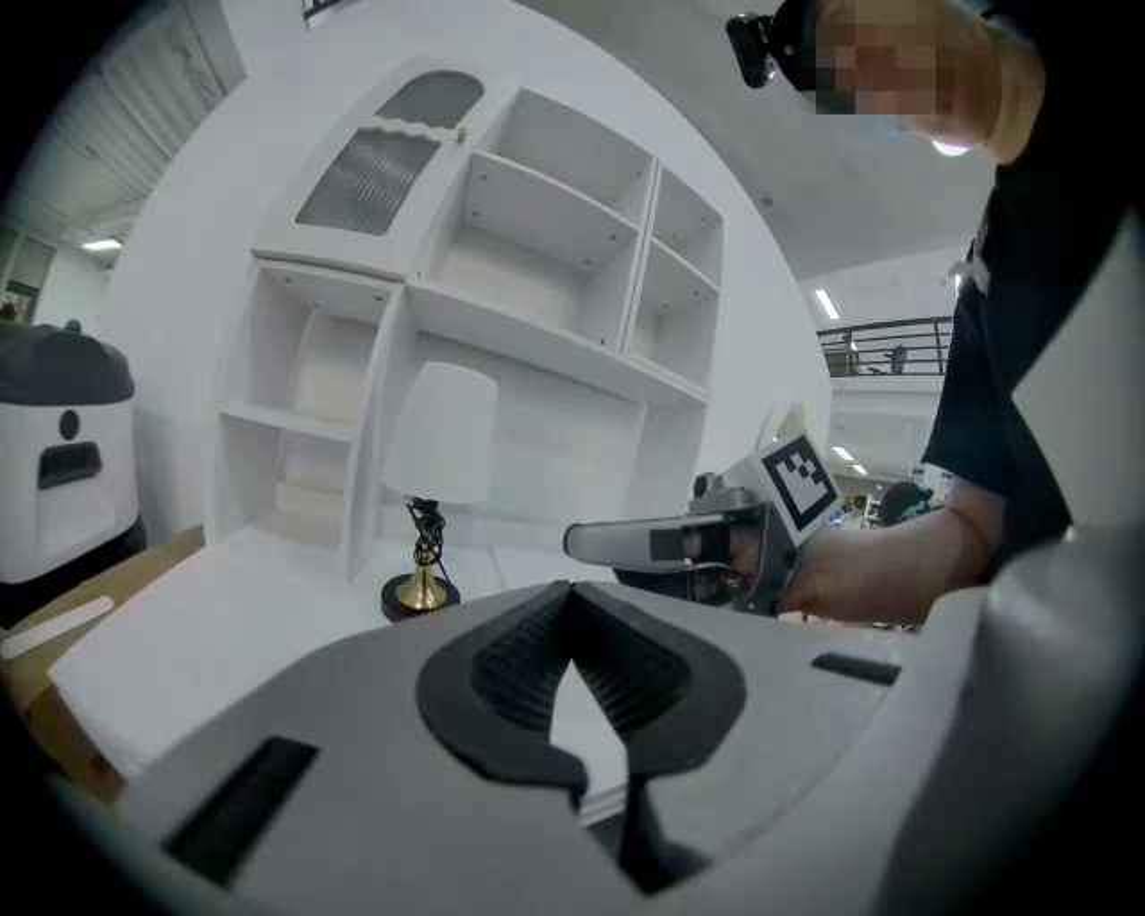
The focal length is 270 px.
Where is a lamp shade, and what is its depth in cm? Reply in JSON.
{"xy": [439, 457], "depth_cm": 31.6}
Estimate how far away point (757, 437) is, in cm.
117.4
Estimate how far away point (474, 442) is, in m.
0.345
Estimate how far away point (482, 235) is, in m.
0.570
